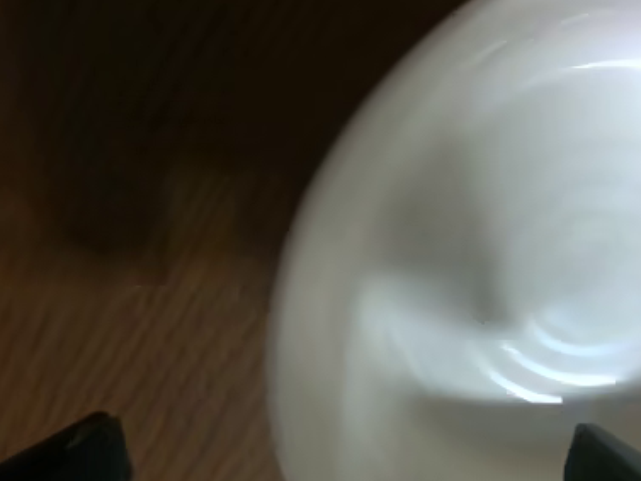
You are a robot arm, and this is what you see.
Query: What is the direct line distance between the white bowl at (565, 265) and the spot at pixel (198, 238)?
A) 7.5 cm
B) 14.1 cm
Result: A
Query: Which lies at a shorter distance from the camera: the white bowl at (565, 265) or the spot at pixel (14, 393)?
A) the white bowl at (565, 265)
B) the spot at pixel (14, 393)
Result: A
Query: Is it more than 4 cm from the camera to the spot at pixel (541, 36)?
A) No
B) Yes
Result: B
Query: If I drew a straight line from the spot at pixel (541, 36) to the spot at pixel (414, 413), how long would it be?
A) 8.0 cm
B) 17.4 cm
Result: A
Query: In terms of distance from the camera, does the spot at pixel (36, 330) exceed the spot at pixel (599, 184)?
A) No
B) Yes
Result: B
